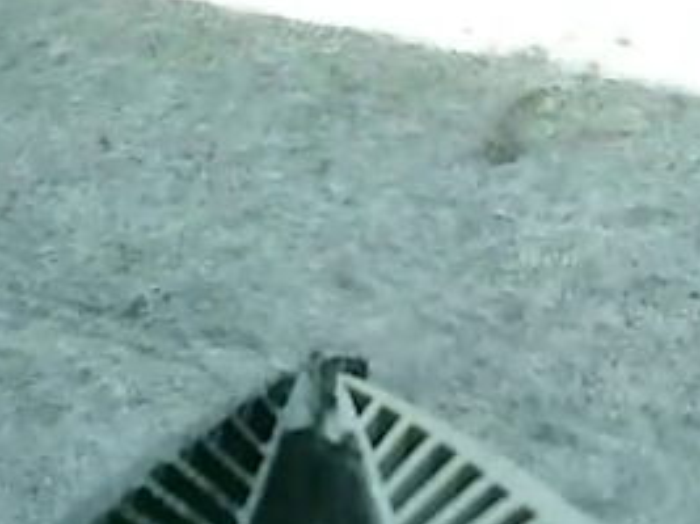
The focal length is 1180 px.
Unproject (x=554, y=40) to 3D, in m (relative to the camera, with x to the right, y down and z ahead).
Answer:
(0.054, -0.058, 0.307)

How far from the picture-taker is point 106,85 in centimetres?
30.9

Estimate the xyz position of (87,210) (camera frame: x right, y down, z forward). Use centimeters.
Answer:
(-6.2, -1.2, 28.1)

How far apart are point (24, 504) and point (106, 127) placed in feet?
0.34

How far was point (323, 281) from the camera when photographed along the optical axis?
26.1cm

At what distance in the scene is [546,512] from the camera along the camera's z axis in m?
0.10

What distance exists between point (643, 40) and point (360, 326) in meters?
0.12

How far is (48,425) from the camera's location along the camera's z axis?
24.3 centimetres

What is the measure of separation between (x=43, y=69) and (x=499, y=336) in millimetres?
147

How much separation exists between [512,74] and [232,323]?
10.1 cm

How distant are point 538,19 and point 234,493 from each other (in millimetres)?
229

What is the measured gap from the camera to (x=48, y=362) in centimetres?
25.3

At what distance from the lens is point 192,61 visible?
1.024 feet

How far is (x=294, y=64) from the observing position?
0.31 m

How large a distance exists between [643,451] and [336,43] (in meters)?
0.14

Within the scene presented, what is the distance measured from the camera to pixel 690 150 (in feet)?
0.91

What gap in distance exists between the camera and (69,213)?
280 mm

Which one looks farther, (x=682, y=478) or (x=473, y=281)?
(x=473, y=281)

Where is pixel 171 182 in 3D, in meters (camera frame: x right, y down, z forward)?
(-0.043, -0.019, 0.285)
